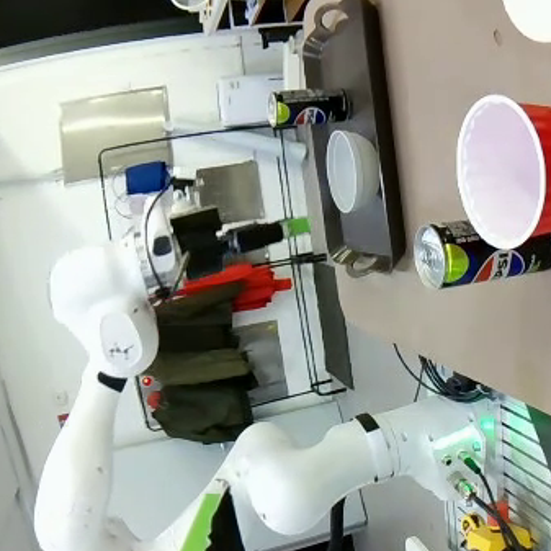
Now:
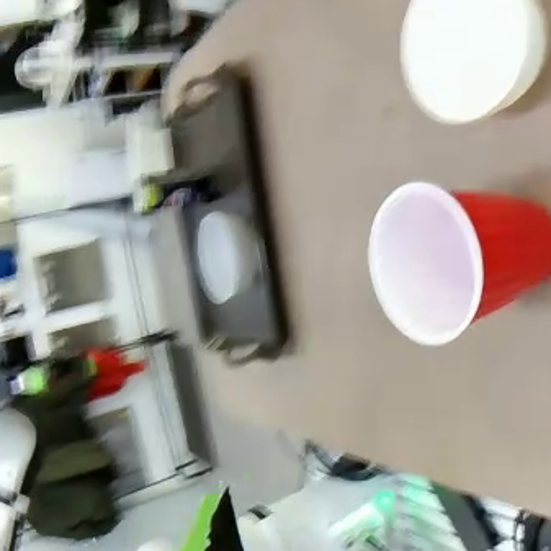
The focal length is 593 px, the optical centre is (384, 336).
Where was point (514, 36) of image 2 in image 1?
out of view
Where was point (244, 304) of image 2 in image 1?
[364, 219]
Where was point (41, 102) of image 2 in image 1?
[198, 28]
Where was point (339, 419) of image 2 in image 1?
[443, 334]
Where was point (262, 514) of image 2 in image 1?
[369, 424]
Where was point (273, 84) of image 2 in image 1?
[398, 9]
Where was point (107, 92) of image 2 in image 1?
[260, 20]
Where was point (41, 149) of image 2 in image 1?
[197, 71]
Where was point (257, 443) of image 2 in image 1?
[392, 368]
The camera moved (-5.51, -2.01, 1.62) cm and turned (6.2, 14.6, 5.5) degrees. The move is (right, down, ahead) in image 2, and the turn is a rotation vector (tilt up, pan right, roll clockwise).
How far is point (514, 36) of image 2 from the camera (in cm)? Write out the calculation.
Match in image 1: out of view, so can't triangulate
Estimated depth ≈ 32.9 cm
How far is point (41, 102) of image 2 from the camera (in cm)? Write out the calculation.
Match in image 1: (198, 28)
Lens distortion: too large to triangulate
Estimated depth ≈ 345.0 cm
